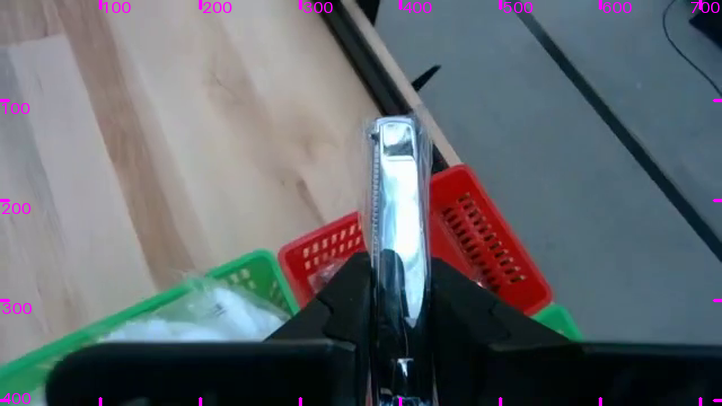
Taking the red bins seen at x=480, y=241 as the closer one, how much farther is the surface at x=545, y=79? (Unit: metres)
1.37

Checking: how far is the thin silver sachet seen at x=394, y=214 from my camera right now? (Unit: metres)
0.09

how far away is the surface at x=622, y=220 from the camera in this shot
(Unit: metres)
1.42

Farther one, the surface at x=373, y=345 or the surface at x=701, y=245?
surface at x=701, y=245

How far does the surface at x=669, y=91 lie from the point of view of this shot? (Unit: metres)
1.76

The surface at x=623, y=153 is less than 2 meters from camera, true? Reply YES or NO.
YES

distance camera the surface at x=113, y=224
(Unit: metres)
0.27

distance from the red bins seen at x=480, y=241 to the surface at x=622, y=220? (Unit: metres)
1.46

